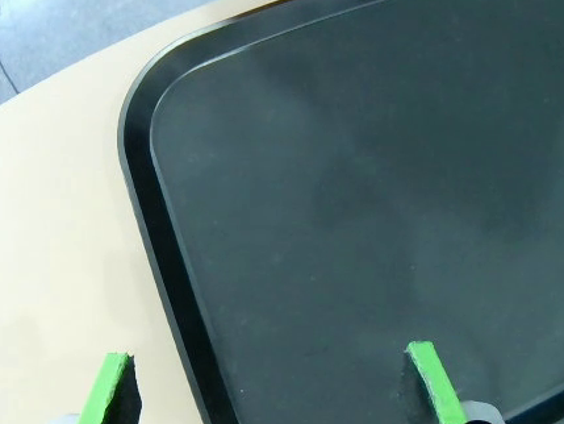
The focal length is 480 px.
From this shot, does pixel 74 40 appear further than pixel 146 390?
Yes

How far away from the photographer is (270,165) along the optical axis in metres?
0.242

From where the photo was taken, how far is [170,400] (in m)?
0.225

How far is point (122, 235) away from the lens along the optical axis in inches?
9.65

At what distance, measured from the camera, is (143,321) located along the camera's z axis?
0.770 ft

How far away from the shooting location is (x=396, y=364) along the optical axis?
8.54 inches

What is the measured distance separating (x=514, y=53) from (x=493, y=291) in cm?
13.7

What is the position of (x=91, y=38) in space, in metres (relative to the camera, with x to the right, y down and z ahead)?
(-0.570, -0.525, 1.292)

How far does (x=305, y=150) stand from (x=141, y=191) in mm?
86

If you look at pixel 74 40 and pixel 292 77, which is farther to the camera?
pixel 74 40

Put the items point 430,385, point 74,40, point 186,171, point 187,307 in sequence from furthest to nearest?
point 74,40
point 186,171
point 187,307
point 430,385

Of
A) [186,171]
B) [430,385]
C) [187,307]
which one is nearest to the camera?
[430,385]

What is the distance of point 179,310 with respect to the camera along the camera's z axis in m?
0.221

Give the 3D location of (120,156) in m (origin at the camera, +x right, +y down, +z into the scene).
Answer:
(-0.084, -0.029, 0.236)

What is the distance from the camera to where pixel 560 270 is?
21.8 cm

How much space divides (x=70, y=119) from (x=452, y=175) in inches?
8.63

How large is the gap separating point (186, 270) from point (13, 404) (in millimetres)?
135

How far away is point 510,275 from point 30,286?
260mm

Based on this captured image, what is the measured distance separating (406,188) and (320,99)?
0.215ft

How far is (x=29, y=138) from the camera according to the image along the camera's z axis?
0.263m

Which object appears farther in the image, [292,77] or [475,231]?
[292,77]

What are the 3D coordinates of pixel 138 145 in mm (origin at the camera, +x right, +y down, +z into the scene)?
(-76, -36, 244)

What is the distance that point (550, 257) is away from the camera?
220 millimetres
